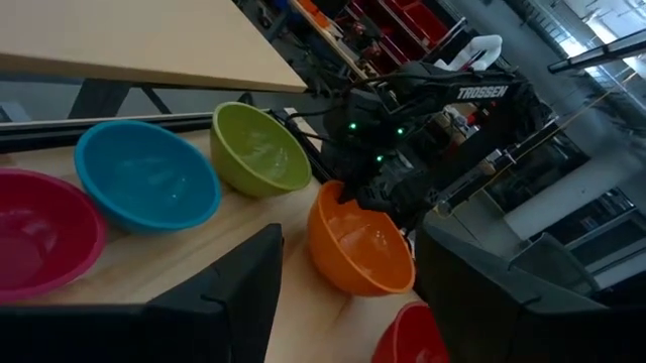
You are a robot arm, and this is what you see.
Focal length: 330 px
Operator: how far is the blue bowl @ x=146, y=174 off the gripper centerline, left or right? A rough figure will do.
Robot: Left by 9 inches.
Operator: Estimate how much forward motion is left before the fingertips draw level with the blue bowl. A rough figure will do.
Robot: 11 inches.
